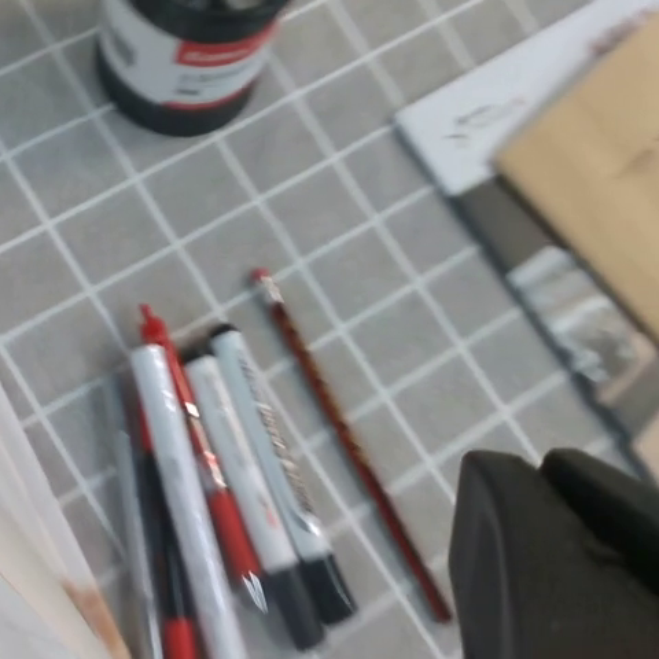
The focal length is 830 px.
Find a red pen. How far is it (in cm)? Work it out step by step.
Position in the image: (242, 562)
Opposite edges: (146, 305), (259, 608)
Size in the image = √((259 - 146)² + (608 - 305)²) = 323 px
Real size ≈ 13.5 cm
Distance from the camera = focal length × real size / size in the image = 830 × 13.5 / 323 = 34.7 cm
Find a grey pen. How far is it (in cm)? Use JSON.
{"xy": [135, 529], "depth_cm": 33.9}
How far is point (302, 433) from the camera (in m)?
0.36
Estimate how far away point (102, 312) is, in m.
0.36
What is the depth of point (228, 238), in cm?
38.0
